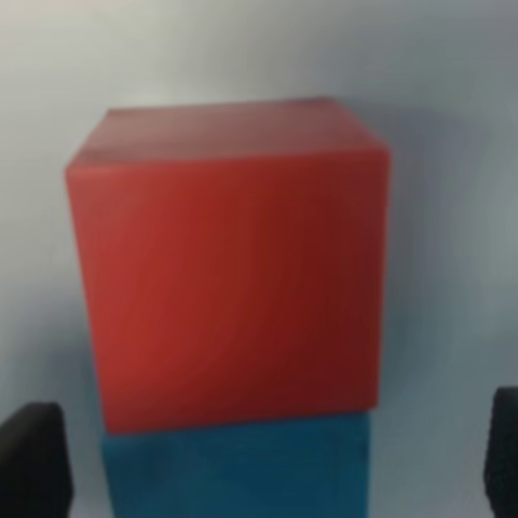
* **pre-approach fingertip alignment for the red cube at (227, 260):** Left 0.006 meters, up 0.040 meters
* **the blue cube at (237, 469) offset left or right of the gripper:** Left 0.005 meters
